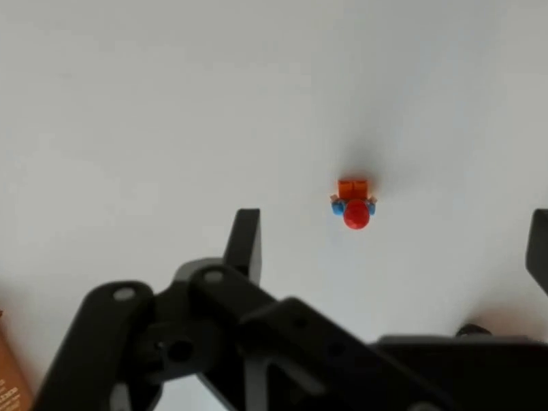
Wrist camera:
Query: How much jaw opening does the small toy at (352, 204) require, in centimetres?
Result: 2.1 cm
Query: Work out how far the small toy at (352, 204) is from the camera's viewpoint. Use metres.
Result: 0.234 m
